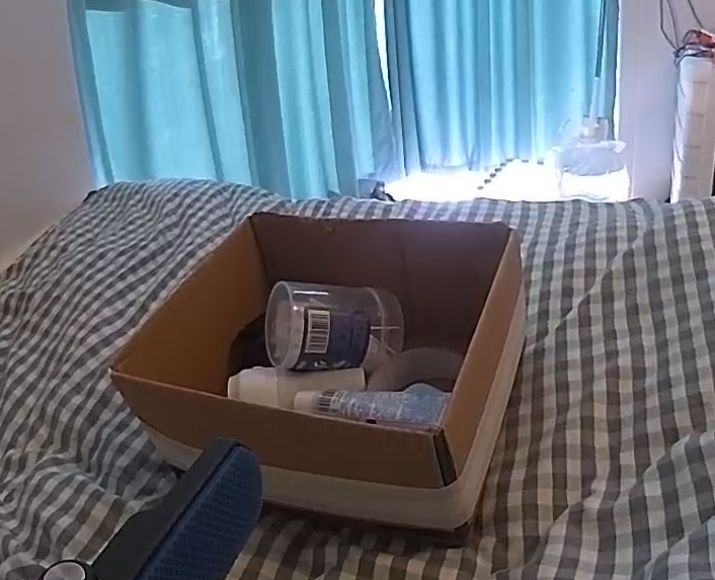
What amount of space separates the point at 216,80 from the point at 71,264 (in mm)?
902

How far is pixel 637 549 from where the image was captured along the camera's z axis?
27.0 centimetres

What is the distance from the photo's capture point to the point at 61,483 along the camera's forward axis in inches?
15.29

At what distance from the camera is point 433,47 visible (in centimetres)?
232.5

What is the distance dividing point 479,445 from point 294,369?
149 mm

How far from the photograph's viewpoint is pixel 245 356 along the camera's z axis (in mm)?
469

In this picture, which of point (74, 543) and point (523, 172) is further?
point (523, 172)

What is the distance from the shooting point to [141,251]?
2.200 ft

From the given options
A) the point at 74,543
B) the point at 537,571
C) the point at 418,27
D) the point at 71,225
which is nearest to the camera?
the point at 537,571

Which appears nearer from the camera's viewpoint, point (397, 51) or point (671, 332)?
point (671, 332)

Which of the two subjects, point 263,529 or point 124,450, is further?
point 124,450

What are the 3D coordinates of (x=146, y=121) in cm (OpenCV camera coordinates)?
(-47.1, -34.7, 126.7)

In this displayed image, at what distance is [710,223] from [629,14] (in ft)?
6.193

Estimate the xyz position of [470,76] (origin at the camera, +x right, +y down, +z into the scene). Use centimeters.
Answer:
(42.0, -84.1, 233.3)

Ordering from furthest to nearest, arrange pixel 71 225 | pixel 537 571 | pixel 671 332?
pixel 71 225 > pixel 671 332 > pixel 537 571

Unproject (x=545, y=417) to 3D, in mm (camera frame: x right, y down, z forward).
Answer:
(119, 84, 387)

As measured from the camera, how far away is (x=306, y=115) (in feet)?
6.052

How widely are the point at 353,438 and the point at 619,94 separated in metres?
2.177

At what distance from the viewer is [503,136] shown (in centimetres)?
240.3

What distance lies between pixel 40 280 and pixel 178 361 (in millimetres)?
381

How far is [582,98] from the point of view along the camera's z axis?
2.228m

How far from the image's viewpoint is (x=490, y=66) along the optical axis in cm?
229.1

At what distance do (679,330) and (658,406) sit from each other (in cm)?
6.7
